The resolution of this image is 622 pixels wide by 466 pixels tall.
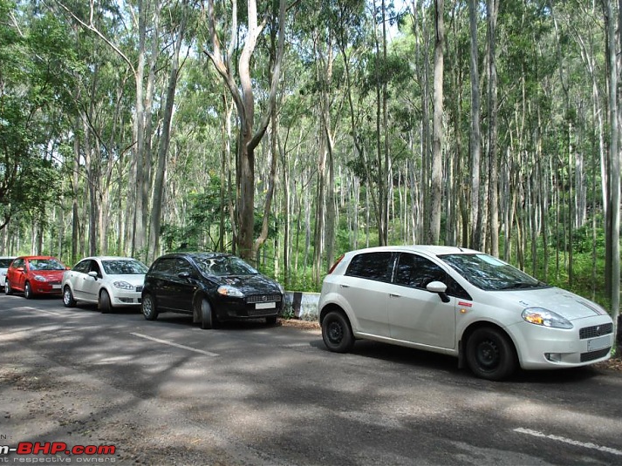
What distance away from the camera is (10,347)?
27.6 ft

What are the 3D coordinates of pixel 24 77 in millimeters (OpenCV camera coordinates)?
(-14650, -7994, 25255)

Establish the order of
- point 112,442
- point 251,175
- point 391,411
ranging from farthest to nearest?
1. point 251,175
2. point 391,411
3. point 112,442

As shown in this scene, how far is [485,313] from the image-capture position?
19.7ft

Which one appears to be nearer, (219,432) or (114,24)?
(219,432)

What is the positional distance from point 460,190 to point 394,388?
1502 centimetres

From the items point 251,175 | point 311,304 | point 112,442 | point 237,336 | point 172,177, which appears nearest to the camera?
point 112,442

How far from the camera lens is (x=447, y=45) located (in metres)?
21.6

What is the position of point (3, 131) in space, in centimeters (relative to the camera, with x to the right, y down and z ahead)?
(-1565, -516, 2512)

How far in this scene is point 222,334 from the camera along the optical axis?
967cm

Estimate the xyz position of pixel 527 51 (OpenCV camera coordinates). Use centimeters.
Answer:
(898, -753, 2091)

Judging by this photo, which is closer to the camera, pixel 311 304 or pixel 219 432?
pixel 219 432

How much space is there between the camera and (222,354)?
301 inches

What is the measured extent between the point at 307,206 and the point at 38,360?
35427 millimetres

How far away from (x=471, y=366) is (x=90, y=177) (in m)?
26.2

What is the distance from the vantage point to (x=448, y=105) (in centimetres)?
2515

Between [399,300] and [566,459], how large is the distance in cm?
330

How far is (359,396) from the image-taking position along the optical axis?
5.39m

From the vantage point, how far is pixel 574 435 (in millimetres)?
4265

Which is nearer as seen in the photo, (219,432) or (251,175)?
(219,432)

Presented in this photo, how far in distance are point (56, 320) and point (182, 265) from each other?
336 centimetres

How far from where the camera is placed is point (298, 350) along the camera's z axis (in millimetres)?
8037

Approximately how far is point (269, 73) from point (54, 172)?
15019 millimetres
